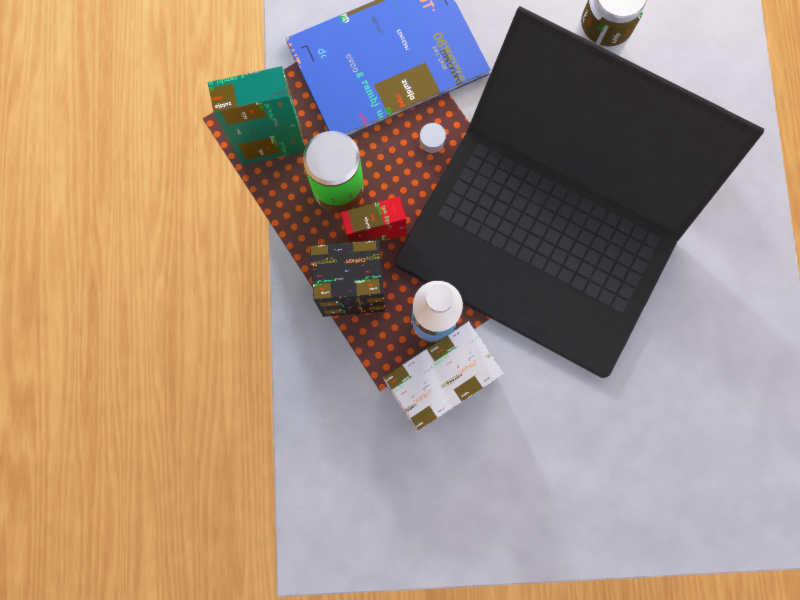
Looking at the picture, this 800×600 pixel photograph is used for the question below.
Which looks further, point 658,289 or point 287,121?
point 658,289

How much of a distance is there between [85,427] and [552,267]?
127.9 centimetres

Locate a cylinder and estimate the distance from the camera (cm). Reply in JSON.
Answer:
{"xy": [432, 137], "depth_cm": 106.7}

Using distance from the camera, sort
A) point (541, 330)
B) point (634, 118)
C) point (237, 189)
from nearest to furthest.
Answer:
1. point (634, 118)
2. point (541, 330)
3. point (237, 189)

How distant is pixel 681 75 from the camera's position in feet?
3.629

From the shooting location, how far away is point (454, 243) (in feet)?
3.448

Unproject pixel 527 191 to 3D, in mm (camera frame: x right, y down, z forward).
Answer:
(164, -140, 1062)

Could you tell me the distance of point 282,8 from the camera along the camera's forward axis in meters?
1.122

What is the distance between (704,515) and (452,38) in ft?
2.252

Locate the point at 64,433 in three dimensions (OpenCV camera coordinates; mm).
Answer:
(-763, 304, 1879)

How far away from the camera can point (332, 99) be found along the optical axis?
3.555ft

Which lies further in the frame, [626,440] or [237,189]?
[237,189]

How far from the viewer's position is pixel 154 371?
6.248 feet

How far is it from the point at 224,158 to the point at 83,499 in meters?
0.852

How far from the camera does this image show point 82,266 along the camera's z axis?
76.69 inches

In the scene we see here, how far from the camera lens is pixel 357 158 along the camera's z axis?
95.7cm

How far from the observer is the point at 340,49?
1.096 m

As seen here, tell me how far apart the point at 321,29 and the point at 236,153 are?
8.38 inches
